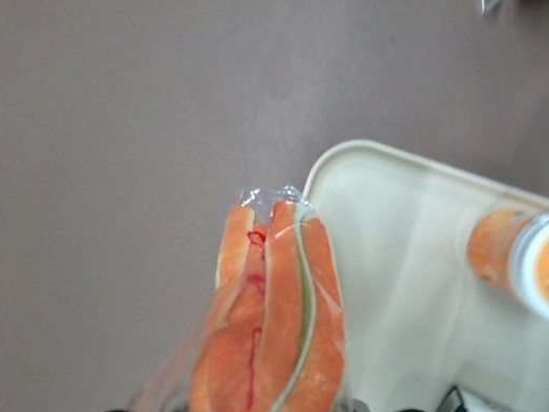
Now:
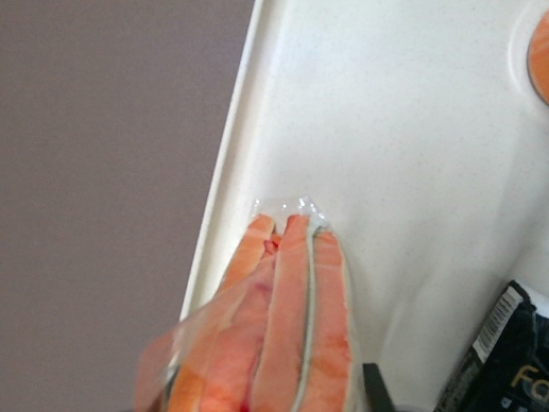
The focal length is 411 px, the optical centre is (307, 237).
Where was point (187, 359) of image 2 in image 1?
moved
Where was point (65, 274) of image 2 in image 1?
[146, 367]
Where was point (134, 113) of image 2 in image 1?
[206, 260]
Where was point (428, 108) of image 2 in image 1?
[405, 273]
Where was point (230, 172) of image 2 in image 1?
hidden
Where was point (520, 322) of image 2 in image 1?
out of view
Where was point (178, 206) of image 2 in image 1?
hidden
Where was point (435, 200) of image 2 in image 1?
[408, 331]
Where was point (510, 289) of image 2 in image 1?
[453, 392]
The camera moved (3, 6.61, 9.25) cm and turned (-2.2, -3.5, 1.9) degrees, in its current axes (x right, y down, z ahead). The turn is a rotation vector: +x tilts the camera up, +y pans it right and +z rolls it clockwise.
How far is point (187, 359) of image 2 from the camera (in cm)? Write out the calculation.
Same point in image 1: it moved, so can't triangulate
Estimated depth ≈ 11.5 cm
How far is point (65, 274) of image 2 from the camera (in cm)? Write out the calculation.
Same point in image 1: (146, 367)
Lens distortion: small
Corrected for the turn = (146, 367) rotated by (2.2, 3.5, -1.9) degrees = (180, 352)
Disparity in x = 180 - 65 = 115 px
Pixels from centre = 180 - 307 = -127 px
Depth = (focal length * move right - pixels from centre * move ahead) / disparity = (411 * 3 - (-127) * 9.25) / 115 = (1233 - (-1174.75)) / 115 = 2407.75 / 115 = 20.9 cm
